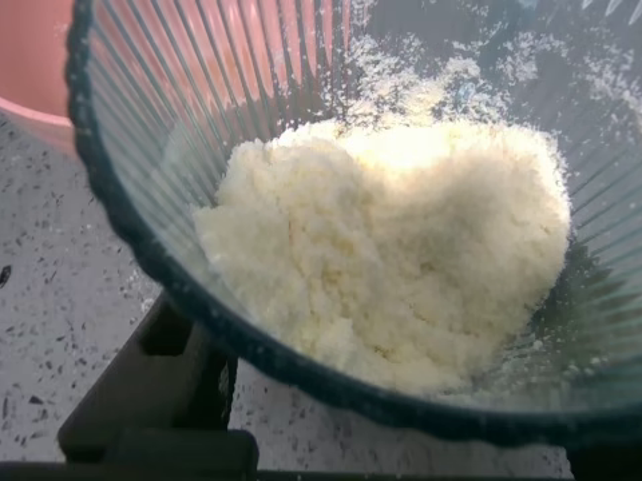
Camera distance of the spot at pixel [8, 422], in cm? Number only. 17.1
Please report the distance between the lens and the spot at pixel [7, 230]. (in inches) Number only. 8.1
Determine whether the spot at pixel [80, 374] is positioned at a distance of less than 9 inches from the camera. yes
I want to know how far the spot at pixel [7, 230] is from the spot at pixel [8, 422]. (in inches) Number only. 3.4
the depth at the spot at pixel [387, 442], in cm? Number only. 17.2
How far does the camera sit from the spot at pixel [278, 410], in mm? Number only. 176
